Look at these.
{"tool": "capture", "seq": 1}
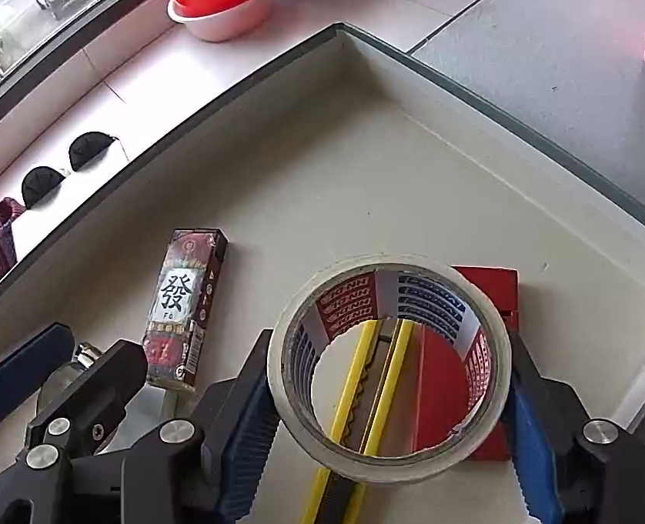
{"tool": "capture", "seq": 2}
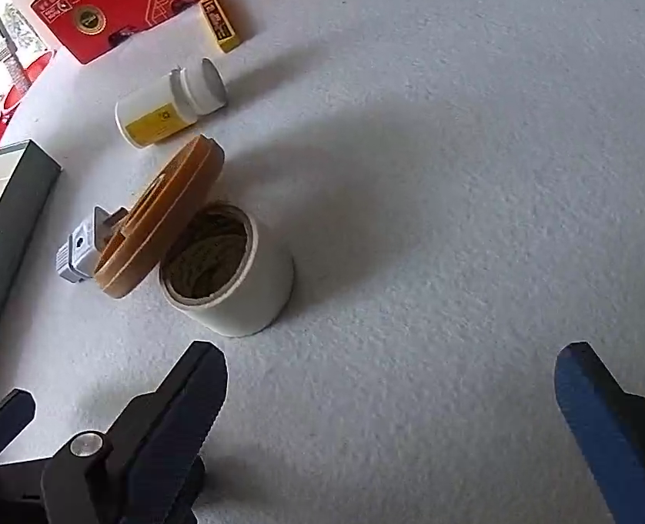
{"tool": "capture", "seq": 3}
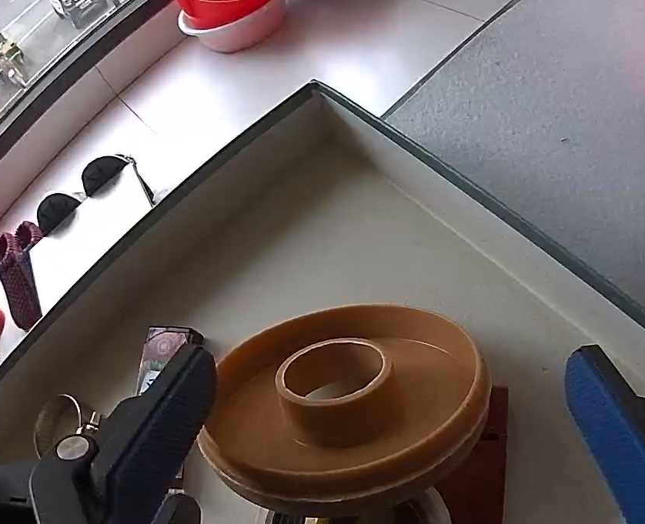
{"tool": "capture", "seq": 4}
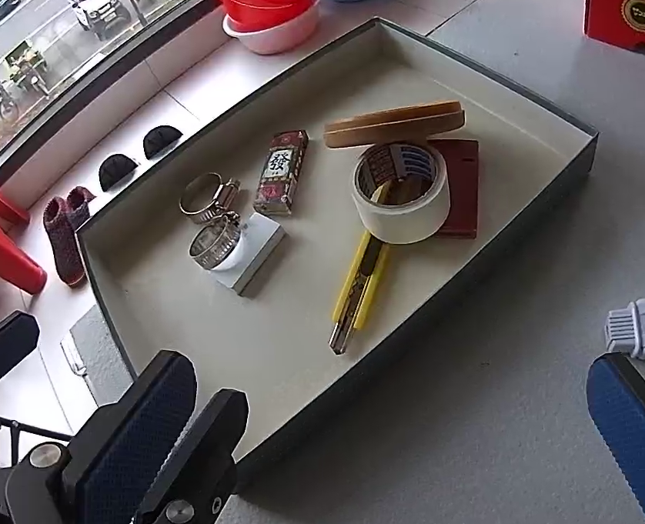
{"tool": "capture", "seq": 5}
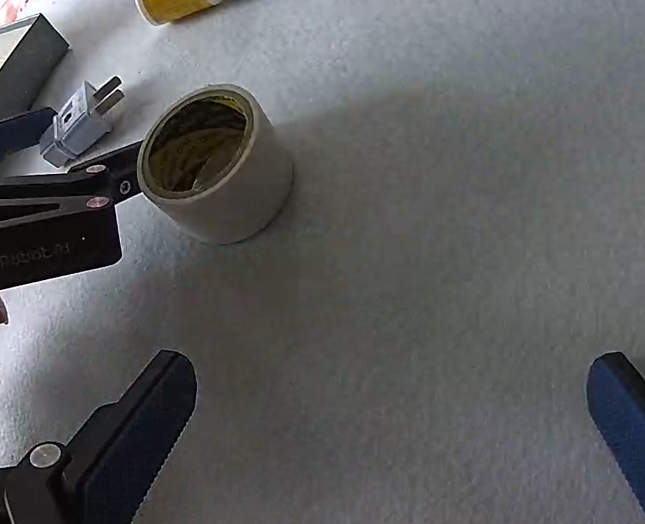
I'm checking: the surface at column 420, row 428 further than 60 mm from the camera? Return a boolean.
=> true
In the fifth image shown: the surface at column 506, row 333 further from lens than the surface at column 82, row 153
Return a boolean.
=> false
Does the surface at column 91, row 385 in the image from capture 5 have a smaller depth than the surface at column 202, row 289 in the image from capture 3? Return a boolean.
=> true
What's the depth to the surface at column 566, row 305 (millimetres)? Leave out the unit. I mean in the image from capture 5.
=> 119
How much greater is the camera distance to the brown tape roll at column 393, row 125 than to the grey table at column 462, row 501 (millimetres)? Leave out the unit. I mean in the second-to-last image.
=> 35
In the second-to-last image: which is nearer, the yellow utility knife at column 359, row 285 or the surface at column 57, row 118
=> yellow utility knife at column 359, row 285
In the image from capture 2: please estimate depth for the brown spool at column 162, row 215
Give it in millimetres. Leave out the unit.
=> 170
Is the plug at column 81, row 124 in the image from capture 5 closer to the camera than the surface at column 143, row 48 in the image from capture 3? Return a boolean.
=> true
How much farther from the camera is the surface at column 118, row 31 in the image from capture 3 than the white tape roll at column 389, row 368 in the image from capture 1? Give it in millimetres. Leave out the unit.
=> 1012
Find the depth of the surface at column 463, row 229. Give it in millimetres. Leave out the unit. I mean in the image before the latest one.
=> 252
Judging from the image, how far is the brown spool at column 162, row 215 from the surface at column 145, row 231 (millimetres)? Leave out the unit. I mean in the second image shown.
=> 9
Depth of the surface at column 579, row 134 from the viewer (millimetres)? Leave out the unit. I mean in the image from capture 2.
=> 169
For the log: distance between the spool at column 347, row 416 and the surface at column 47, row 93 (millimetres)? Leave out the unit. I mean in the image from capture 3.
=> 1383
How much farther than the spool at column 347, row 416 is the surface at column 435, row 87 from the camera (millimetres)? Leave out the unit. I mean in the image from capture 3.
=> 112
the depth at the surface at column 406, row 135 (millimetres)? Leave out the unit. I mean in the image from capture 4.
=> 236
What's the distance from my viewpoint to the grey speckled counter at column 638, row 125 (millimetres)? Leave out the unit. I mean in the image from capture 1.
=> 194
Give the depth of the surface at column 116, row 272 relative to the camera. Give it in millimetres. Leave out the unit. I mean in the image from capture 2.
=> 177
